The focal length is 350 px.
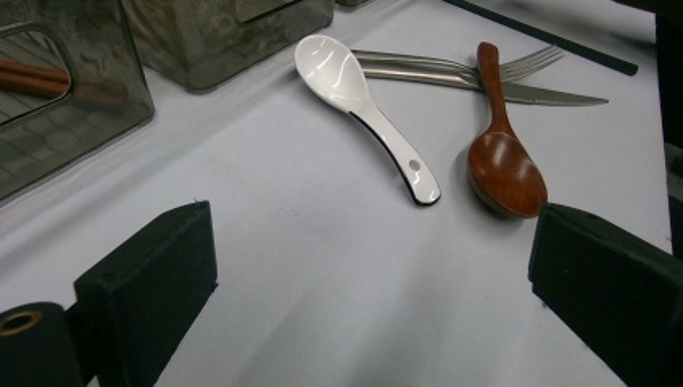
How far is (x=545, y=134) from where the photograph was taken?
0.231m

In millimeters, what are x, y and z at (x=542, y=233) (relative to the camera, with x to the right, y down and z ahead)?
(48, 9, 83)

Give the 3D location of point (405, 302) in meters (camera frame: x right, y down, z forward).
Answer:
(0.026, 0.044, 0.142)

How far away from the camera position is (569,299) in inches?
2.93

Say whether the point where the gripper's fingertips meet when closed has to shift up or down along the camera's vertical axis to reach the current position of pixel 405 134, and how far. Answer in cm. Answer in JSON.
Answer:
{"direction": "up", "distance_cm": 4.3}

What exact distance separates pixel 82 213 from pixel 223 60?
4.49 inches

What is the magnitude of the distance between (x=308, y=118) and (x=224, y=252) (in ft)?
0.323

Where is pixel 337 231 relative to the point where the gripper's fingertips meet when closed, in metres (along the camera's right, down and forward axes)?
(-0.012, 0.010, 0.046)

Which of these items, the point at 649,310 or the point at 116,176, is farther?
the point at 116,176

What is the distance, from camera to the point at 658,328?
0.191 feet

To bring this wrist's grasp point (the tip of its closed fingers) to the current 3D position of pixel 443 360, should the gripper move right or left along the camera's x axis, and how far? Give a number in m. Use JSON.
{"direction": "right", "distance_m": 0.028}

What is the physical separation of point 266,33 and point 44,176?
148mm

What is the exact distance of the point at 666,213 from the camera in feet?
0.643

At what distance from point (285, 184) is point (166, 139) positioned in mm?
69

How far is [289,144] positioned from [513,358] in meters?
0.143

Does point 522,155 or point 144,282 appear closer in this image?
point 144,282

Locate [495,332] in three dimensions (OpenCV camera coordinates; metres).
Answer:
(0.061, 0.055, 0.138)

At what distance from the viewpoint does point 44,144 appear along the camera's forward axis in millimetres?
148

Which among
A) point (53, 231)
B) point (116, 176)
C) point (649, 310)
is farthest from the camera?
point (116, 176)

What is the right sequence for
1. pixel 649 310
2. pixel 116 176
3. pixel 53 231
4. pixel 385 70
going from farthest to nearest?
pixel 385 70, pixel 116 176, pixel 53 231, pixel 649 310

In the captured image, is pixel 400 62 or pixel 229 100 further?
pixel 400 62

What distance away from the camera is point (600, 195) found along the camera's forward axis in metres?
0.199

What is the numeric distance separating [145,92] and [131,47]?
2.5 cm

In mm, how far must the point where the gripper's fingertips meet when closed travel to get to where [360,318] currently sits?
46

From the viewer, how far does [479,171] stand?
0.177 meters

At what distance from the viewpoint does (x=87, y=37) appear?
5.61 inches

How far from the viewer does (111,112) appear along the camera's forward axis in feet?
0.551
